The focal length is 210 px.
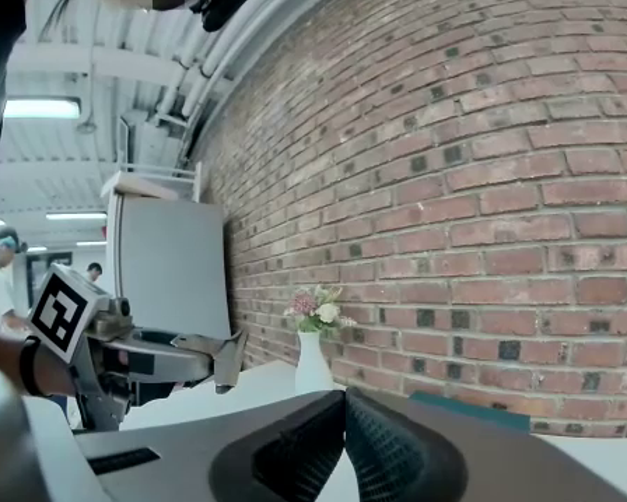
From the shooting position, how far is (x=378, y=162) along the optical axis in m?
0.541

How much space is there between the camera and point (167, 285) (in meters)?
0.917

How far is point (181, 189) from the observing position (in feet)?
5.318

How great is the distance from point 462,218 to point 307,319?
0.413 m

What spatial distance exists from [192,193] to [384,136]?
5.373 ft

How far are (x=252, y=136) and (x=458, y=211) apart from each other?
1108 millimetres

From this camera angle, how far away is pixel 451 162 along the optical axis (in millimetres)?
402

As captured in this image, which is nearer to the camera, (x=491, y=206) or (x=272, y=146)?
(x=491, y=206)

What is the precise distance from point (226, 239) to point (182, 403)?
0.953 metres

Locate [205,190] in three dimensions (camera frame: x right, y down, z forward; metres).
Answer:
(-0.915, -0.519, 1.729)

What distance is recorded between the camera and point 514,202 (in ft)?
1.006

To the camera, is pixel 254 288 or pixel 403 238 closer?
pixel 403 238

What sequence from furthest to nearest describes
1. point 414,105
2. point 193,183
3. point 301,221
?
point 193,183, point 301,221, point 414,105

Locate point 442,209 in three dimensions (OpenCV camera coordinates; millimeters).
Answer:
(279, -100, 414)

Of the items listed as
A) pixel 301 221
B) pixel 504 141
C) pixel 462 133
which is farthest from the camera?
pixel 301 221

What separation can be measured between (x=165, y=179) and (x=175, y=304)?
1.127 metres

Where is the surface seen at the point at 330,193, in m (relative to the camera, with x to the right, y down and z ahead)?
(0.053, -0.181, 0.663)

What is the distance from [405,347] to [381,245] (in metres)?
0.266

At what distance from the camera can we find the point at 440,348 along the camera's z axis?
390 mm

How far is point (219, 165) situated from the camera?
1.490 meters

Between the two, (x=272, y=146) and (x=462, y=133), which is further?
(x=272, y=146)

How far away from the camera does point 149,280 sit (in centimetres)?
86.5

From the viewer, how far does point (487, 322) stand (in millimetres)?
325
